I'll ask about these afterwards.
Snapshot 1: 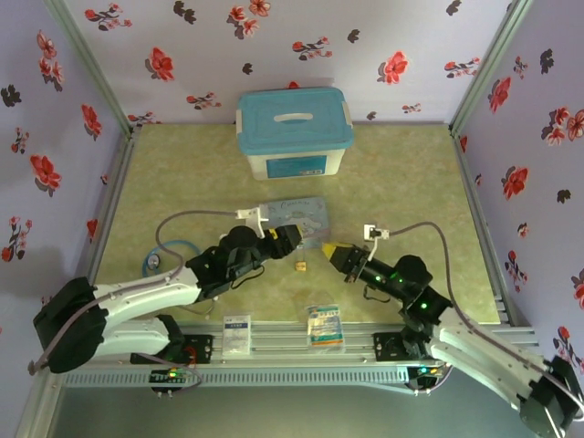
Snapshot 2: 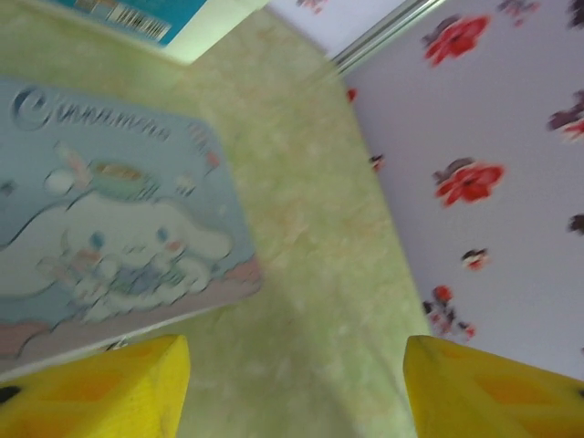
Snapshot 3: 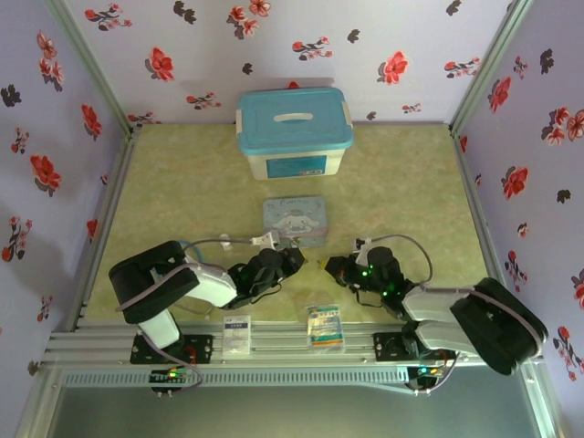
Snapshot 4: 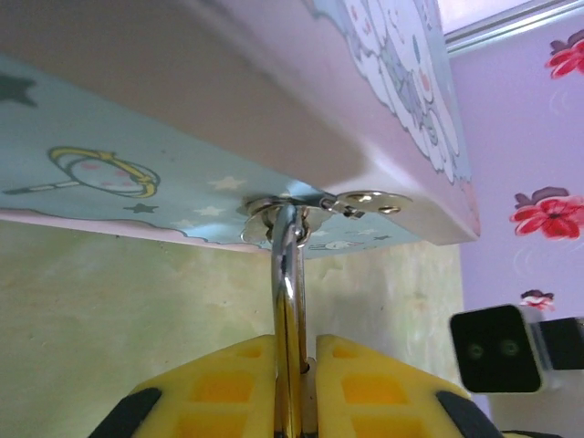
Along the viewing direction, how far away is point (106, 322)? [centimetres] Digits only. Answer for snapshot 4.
9.8
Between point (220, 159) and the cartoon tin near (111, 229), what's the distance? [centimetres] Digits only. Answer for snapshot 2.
9.8
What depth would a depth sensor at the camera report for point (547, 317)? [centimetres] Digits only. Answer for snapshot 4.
53.8
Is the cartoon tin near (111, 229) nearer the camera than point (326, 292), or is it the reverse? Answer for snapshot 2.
cartoon tin near (111, 229)
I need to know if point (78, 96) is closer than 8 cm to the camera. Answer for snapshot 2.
No
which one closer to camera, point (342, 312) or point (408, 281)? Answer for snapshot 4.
point (342, 312)
